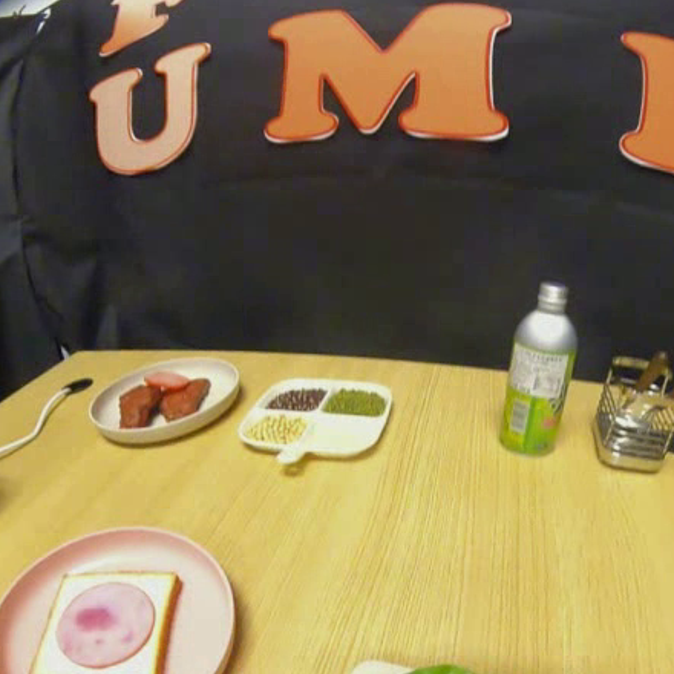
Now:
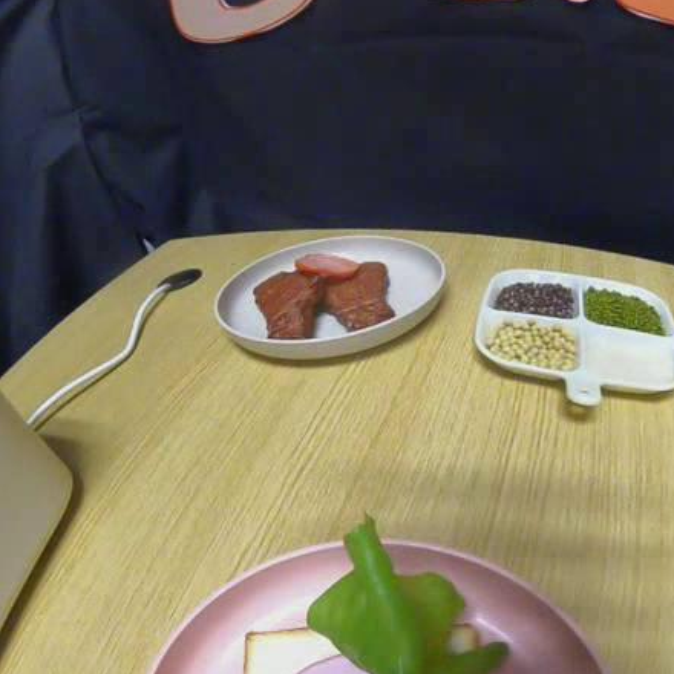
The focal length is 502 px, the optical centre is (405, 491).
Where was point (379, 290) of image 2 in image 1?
[197, 398]
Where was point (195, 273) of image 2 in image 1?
[88, 382]
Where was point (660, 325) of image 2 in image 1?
[380, 410]
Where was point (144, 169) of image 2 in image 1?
[67, 281]
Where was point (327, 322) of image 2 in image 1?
[158, 419]
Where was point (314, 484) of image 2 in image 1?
[121, 514]
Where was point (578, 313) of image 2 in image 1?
[319, 407]
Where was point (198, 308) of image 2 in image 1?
[83, 408]
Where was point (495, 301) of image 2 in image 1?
[267, 403]
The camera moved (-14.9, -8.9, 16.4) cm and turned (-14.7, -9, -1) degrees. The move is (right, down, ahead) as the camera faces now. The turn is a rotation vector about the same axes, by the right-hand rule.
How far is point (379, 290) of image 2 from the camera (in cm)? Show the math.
Match in image 1: (197, 398)
Lens distortion: too large to triangulate
Depth ≈ 40.4 cm
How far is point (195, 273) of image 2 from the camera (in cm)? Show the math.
Match in image 1: (88, 382)
Lens distortion: too large to triangulate
Depth ≈ 50.4 cm
